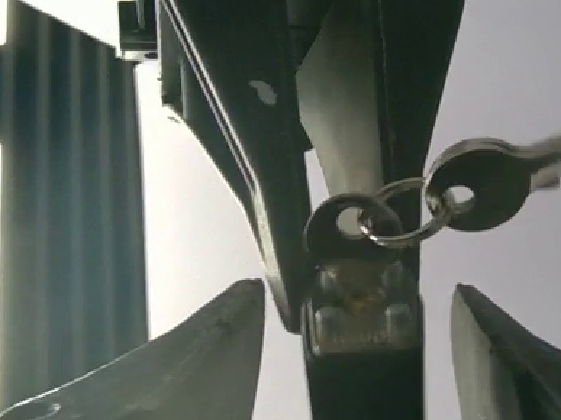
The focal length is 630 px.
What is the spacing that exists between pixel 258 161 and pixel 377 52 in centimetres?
3.3

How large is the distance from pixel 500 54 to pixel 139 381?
765 mm

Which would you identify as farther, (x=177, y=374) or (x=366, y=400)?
(x=366, y=400)

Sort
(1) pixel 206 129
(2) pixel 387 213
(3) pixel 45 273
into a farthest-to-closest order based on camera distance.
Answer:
1. (3) pixel 45 273
2. (1) pixel 206 129
3. (2) pixel 387 213

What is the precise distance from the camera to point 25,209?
2202 mm

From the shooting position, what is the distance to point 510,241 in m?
0.700

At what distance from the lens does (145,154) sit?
3.312 ft

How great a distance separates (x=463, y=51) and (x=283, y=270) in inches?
29.29

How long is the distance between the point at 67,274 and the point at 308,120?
223.8cm

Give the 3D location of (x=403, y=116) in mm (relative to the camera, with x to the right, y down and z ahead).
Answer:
(25, -18, 122)

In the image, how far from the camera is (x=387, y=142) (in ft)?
0.398

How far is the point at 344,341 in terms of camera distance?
116 millimetres

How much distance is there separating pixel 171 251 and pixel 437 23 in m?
0.845

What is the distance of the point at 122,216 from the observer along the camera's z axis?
8.445ft

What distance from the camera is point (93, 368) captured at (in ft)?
7.355

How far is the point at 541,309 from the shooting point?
2.180 ft

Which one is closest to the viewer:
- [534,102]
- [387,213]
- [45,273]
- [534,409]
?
[534,409]

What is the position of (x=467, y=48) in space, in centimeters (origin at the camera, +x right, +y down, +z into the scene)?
(24.1, -20.8, 78.4)

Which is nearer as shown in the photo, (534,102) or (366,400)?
(366,400)

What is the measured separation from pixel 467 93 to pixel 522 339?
721 mm

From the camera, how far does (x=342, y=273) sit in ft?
0.380

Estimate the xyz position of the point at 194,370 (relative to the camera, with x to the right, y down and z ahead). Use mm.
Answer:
(-12, 23, 92)

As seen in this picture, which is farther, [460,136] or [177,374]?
[460,136]
